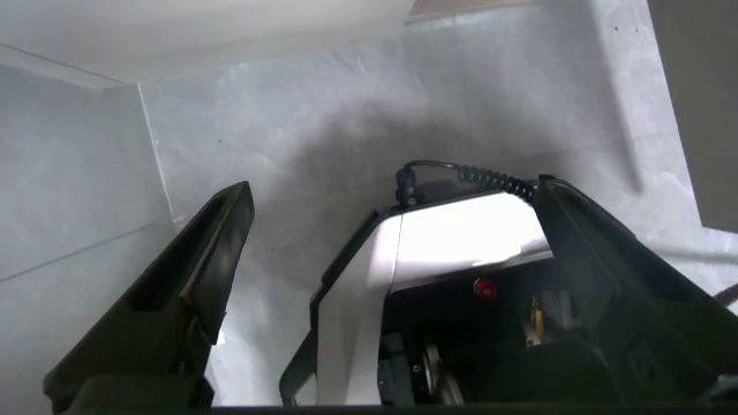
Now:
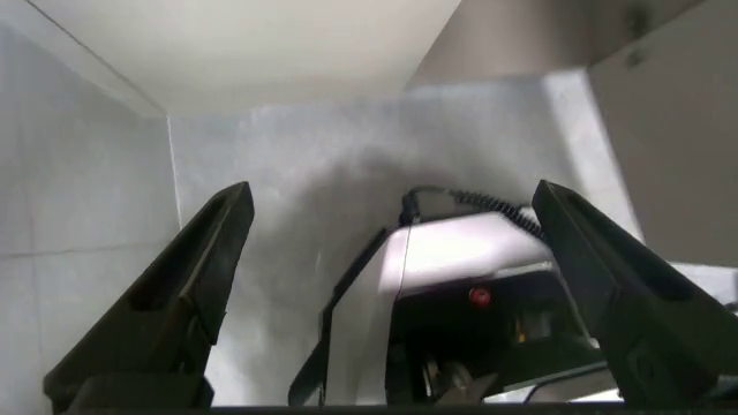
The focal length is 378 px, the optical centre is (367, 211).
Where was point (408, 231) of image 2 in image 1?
[401, 217]
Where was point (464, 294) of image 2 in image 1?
[467, 286]
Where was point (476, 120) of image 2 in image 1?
[499, 56]
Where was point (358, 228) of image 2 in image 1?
[359, 194]
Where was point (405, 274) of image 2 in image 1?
[398, 266]
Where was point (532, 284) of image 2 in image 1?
[552, 271]
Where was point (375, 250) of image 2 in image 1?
[365, 238]
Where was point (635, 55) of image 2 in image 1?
out of view
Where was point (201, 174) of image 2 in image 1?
[181, 143]
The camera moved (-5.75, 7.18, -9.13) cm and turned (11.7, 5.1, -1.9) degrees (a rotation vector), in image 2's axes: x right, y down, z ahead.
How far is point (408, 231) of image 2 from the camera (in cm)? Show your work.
Match in image 1: (401, 217)
Lens distortion: small
Without the rotation = (401, 217) rotated by (-11.7, -5.1, 1.9) degrees = (366, 296)
Shift in y = 296 - 231 = 65 px
Pixels from centre = 296 - 211 = 85 px
Depth = (focal length * move down - pixels from centre * move ahead) / shift = (378 * 7.18 - 85 * (-9.13)) / 65 = (2714.04 - (-776.05)) / 65 = 3490.09 / 65 = 53.7 cm
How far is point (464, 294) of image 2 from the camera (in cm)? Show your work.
Match in image 1: (467, 286)
Lens distortion: small
Without the rotation = (467, 286) rotated by (-11.7, -5.1, 1.9) degrees = (433, 371)
Shift in y = 371 - 294 = 77 px
Pixels from centre = 371 - 211 = 160 px
Depth = (focal length * move down - pixels from centre * move ahead) / shift = (378 * 7.18 - 160 * (-9.13)) / 77 = (2714.04 - (-1460.8)) / 77 = 4174.84 / 77 = 54.2 cm
